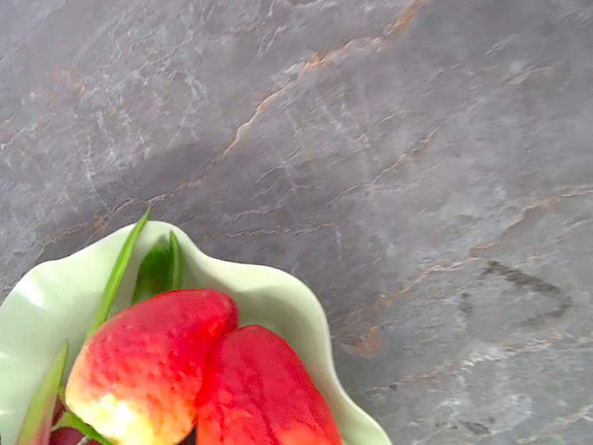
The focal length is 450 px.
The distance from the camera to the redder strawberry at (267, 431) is 0.15 m.
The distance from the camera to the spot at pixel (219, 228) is 0.27 m.
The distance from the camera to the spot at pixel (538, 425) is 0.22 m.
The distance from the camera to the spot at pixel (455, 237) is 0.24 m.
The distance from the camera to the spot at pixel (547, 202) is 0.23 m.
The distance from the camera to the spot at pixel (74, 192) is 0.29 m.
